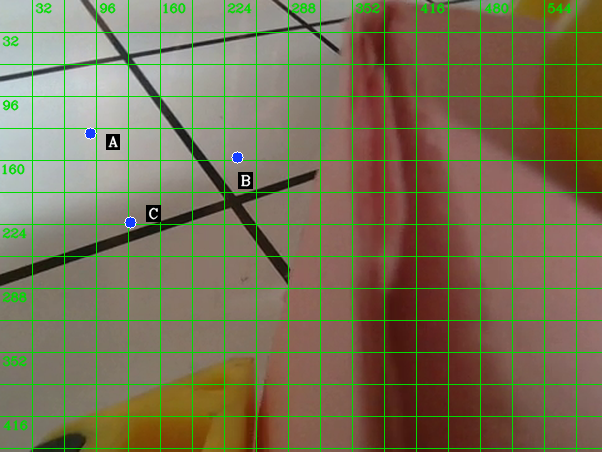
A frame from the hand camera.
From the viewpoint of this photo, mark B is 17.9 cm away.
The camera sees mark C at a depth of 15.0 cm.
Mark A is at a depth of 17.4 cm.
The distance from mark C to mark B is 4.8 cm.
